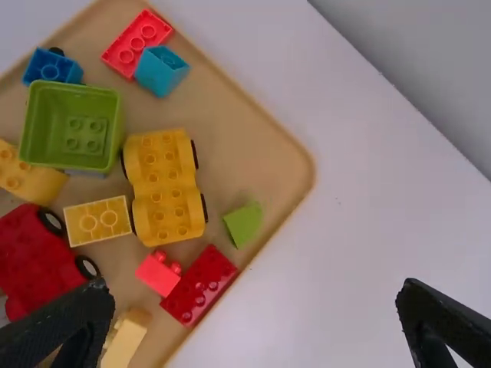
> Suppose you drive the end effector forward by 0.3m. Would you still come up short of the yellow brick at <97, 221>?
no
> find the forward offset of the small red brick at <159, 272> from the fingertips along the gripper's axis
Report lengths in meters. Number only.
0.113
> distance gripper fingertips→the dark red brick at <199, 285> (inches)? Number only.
6.7
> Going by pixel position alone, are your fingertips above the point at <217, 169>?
no
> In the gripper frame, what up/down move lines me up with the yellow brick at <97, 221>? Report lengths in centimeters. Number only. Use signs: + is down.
6.0
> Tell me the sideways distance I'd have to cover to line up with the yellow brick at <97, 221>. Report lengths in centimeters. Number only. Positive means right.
-12.6
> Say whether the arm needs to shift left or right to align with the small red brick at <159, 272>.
left
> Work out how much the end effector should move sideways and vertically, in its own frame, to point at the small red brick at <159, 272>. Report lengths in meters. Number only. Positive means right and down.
(-0.074, 0.093)
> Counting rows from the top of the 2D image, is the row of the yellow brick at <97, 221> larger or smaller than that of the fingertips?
smaller
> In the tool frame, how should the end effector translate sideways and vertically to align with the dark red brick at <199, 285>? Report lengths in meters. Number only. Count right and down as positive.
(-0.045, 0.114)
